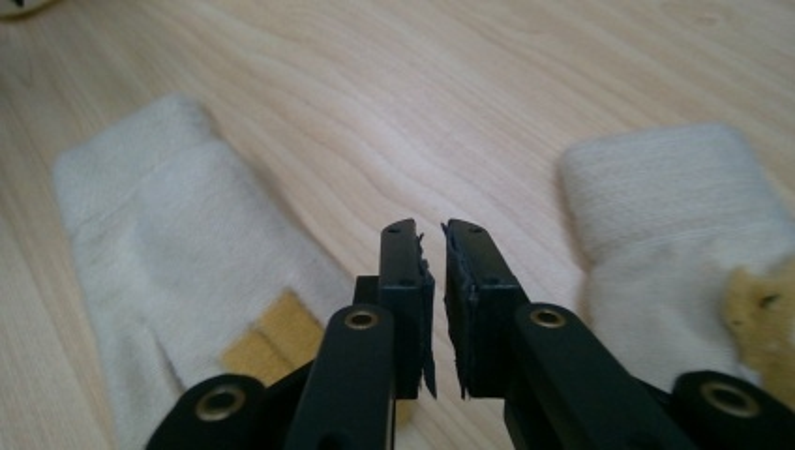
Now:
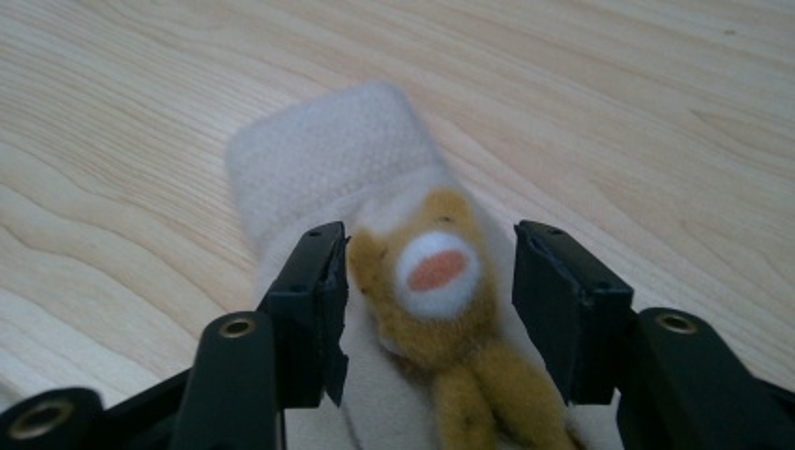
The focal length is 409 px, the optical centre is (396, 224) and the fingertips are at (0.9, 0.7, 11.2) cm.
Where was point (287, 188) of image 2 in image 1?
[640, 208]
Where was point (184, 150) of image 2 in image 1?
[508, 142]
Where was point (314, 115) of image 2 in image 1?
[665, 144]
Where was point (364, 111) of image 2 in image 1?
[716, 152]
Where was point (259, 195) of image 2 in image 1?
[609, 207]
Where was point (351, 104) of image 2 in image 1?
[702, 141]
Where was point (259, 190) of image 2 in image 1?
[609, 202]
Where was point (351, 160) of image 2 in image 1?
[706, 197]
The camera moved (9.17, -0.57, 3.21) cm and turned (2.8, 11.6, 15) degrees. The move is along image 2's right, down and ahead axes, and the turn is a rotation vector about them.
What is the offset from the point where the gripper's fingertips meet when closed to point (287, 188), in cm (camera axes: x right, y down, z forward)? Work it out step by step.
Same point in image 1: (640, 208)
Lens distortion: small
With the camera's turn undone = (640, 208) rotated by (-2.8, -11.6, -15) degrees = (530, 182)
Parallax in x = 530 - 287 = 243 px
Pixels from centre = 530 - 396 = 134 px
Depth = (focal length * move right - pixels from centre * move ahead) / parallax = (409 * 9.17 - 134 * 3.21) / 243 = (3750.53 - 430.14) / 243 = 3320.39 / 243 = 13.7 cm
Right of the camera = (x - centre x) * depth / focal length = (287 - 396) * 13.7 / 409 = -3.7 cm
Down from the camera = (y - centre y) * depth / focal length = (188 - 224) * 13.7 / 409 = -1.2 cm
From the fingertips = (right, down, depth) - fingertips = (-3.7, -1.2, 13.7) - (0.9, 0.7, 11.2) = (-4.6, -1.9, 2.5) cm
Between the fingers? no
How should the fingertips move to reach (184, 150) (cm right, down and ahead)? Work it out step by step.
Same point in image 1: (508, 142)
Lens distortion: small
With the camera's turn undone = (508, 142) rotated by (-2.8, -11.6, -15) degrees = (402, 150)
Parallax in x = 402 - 184 = 218 px
Pixels from centre = 402 - 396 = 6 px
Depth = (focal length * move right - pixels from centre * move ahead) / parallax = (409 * 9.17 - 6 * 3.21) / 218 = (3750.53 - 19.26) / 218 = 3731.27 / 218 = 17.1 cm
Right of the camera = (x - centre x) * depth / focal length = (184 - 396) * 17.1 / 409 = -8.9 cm
Down from the camera = (y - centre y) * depth / focal length = (150 - 224) * 17.1 / 409 = -3.1 cm
From the fingertips = (right, down, depth) - fingertips = (-8.9, -3.1, 17.1) - (0.9, 0.7, 11.2) = (-9.8, -3.8, 5.9) cm
Between the fingers? no
